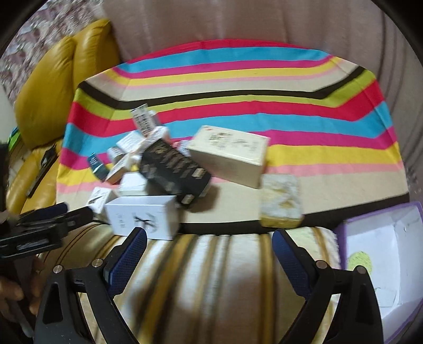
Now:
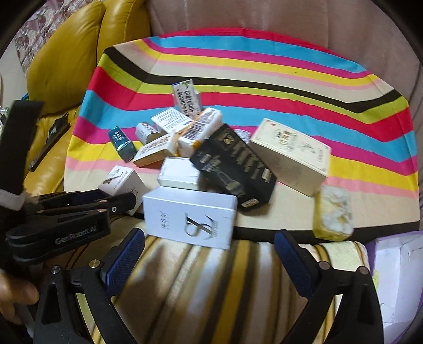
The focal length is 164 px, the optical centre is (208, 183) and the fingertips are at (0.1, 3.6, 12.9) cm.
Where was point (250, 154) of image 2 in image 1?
[181, 159]
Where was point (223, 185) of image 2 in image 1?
[163, 188]
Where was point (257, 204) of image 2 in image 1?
[194, 199]
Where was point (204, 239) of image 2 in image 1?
[151, 232]
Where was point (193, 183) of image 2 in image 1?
[143, 189]
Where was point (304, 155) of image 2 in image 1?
[235, 150]
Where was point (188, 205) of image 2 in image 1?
[134, 206]
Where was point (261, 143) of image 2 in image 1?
[194, 148]
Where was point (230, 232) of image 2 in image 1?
[167, 225]
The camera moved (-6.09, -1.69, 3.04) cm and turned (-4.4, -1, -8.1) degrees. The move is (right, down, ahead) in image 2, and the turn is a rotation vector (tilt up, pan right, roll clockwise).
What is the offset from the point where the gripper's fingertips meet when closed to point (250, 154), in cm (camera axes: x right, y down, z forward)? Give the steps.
In image 1: (181, 159)
Lens distortion: small
Corrected for the turn = (181, 159) rotated by (4.4, 1, 8.1) degrees = (188, 143)
Parallax in x = 188 - 250 = -62 px
Pixels from centre = 188 - 208 = -20 px
Depth = (focal length · move right - pixels from centre · move ahead) / parallax = (164 · (-6.09) - (-20) · 3.04) / (-62) = (-998.76 - (-60.8)) / (-62) = -937.96 / (-62) = 15.1 cm
Right of the camera ≈ 4.1 cm
Down from the camera ≈ -2.7 cm
From the fingertips = (right, down, depth) - fingertips = (4.1, -2.7, 15.1) - (0.1, 3.6, 12.9) = (4.0, -6.3, 2.2) cm
Would closing now pinch that exact spot? no
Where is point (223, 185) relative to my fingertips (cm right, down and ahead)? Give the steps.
In image 1: (163, 188)
Lens distortion: small
Corrected for the turn = (163, 188) rotated by (4.4, 1, 8.1) degrees = (167, 169)
Parallax in x = 167 - 223 = -56 px
Pixels from centre = 167 - 208 = -41 px
Depth = (focal length · move right - pixels from centre · move ahead) / parallax = (164 · (-6.09) - (-41) · 3.04) / (-56) = (-998.76 - (-124.64)) / (-56) = -874.12 / (-56) = 15.6 cm
Right of the camera = (x - centre x) · depth / focal length = (223 - 208) · 15.6 / 164 = 1.4 cm
Down from the camera = (y - centre y) · depth / focal length = (185 - 183) · 15.6 / 164 = 0.2 cm
From the fingertips = (right, down, depth) - fingertips = (1.4, 0.2, 15.6) - (0.1, 3.6, 12.9) = (1.3, -3.4, 2.7) cm
Would closing now pinch that exact spot? no
